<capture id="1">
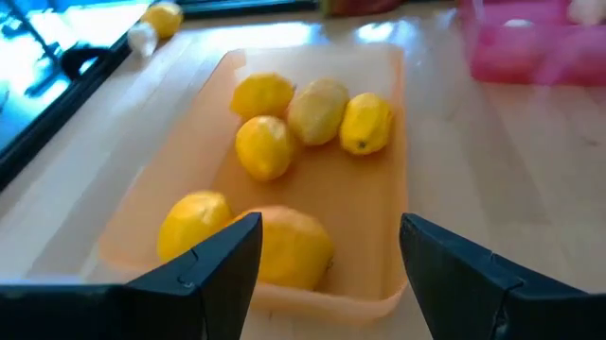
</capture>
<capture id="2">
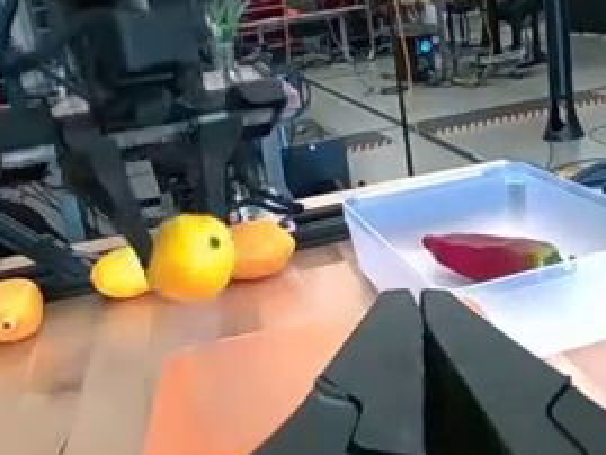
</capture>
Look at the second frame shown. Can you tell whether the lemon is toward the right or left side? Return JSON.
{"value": "left"}
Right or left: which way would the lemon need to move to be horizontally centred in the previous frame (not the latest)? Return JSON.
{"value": "right"}
